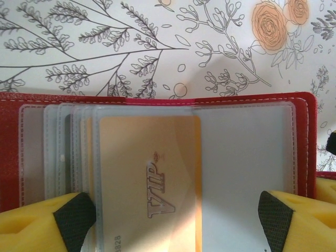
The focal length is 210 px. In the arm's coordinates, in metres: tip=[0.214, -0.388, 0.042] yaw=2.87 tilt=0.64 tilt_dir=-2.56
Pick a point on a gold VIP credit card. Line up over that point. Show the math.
Gold VIP credit card: at (150, 178)
Going straight down, the gripper lands at: (168, 197)
Gap right in the image ≈ -0.009 m
Gap up in the image ≈ 0.010 m
Image right, in the arm's axes = (cos(yaw), sin(yaw)) = (cos(2.87), sin(2.87)) = (-0.963, 0.268)
Image up, in the arm's axes = (-sin(yaw), cos(yaw)) = (-0.268, -0.963)
Move = gap right · image right + gap up · image up = -0.009 · (-0.963, 0.268) + 0.010 · (-0.268, -0.963) = (0.006, -0.012) m
New position = tip + move = (0.214, -0.388) + (0.006, -0.012) = (0.220, -0.400) m
Length of the move = √(0.006² + (-0.012)²) = 0.013 m
Already lined up (within 0.02 m)? 0.013 < 0.02, so yes
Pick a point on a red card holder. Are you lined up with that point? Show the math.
Red card holder: at (157, 101)
Going straight down, the gripper lands at: (168, 197)
Gap right in the image ≈ 0.005 m, ignoring height (the point only appears left of the landing spot because of the viewpoint)
Gap up in the image ≈ 0.050 m
Image right, in the arm's axes = (cos(yaw), sin(yaw)) = (cos(2.87), sin(2.87)) = (-0.963, 0.268)
Image up, in the arm's axes = (-sin(yaw), cos(yaw)) = (-0.268, -0.963)
Move = gap right · image right + gap up · image up = 0.005 · (-0.963, 0.268) + 0.050 · (-0.268, -0.963) = (-0.018, -0.047) m
New position = tip + move = (0.214, -0.388) + (-0.018, -0.047) = (0.196, -0.435) m
Length of the move = √((-0.018)² + (-0.047)²) = 0.050 m
Lined up (within 0.02 m)? 0.050 ≥ 0.02, so no
